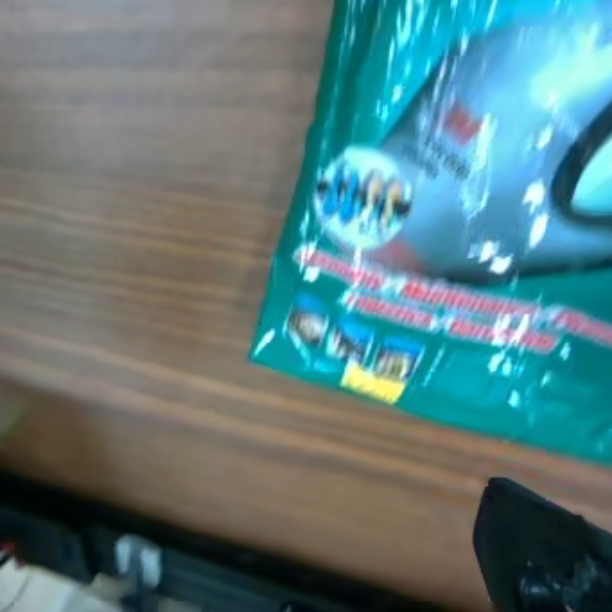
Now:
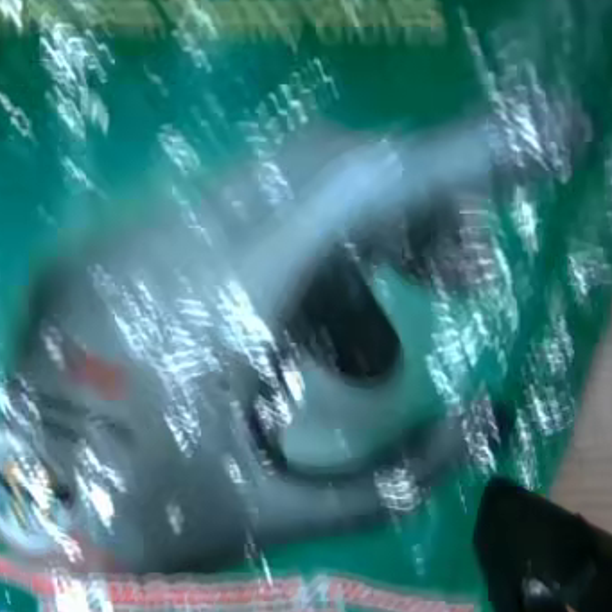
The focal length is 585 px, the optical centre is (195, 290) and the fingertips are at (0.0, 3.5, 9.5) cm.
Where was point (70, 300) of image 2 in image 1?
[466, 68]
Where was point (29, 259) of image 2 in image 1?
[451, 36]
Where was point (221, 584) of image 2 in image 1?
[484, 296]
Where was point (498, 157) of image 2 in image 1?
out of view
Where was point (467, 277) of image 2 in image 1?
out of view
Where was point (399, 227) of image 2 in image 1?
out of view
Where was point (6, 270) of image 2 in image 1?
[430, 42]
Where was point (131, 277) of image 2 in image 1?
[512, 58]
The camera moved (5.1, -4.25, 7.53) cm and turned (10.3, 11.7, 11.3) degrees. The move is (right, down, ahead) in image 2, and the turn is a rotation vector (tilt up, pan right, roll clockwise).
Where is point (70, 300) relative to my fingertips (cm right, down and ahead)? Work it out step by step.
Match in image 1: (466, 68)
Lens distortion: small
With the camera's turn undone = (466, 68) rotated by (-10.3, -11.7, -11.3) degrees = (290, 159)
Parallax in x = 290 - 70 = 220 px
Pixels from centre = 290 - 195 = 95 px
Depth = (focal length × move right - pixels from centre × move ahead) / parallax = (585 × 5.1 - 95 × 7.53) / 220 = (2983.5 - 715.35) / 220 = 2268.15 / 220 = 10.3 cm
Right of the camera = (x - centre x) × depth / focal length = (70 - 195) × 10.3 / 585 = -2.2 cm
Down from the camera = (y - centre y) × depth / focal length = (300 - 290) × 10.3 / 585 = 0.2 cm
From the fingertips = (right, down, depth) - fingertips = (-2.2, 0.2, 10.3) - (0.0, 3.5, 9.5) = (-2.2, -3.3, 0.8) cm
Is that point where the fingertips would close? no
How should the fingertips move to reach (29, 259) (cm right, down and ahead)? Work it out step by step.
Match in image 1: (451, 36)
Lens distortion: small
With the camera's turn undone = (451, 36) rotated by (-10.3, -11.7, -11.3) degrees = (270, 135)
Parallax in x = 270 - 29 = 241 px
Pixels from centre = 270 - 195 = 75 px
Depth = (focal length × move right - pixels from centre × move ahead) / parallax = (585 × 5.1 - 75 × 7.53) / 241 = (2983.5 - 564.75) / 241 = 2418.75 / 241 = 10.0 cm
Right of the camera = (x - centre x) × depth / focal length = (29 - 195) × 10.0 / 585 = -2.8 cm
Down from the camera = (y - centre y) × depth / focal length = (259 - 290) × 10.0 / 585 = -0.5 cm
From the fingertips = (right, down, depth) - fingertips = (-2.8, -0.5, 10.0) - (0.0, 3.5, 9.5) = (-2.8, -4.0, 0.5) cm
Is that point where the fingertips would close? no
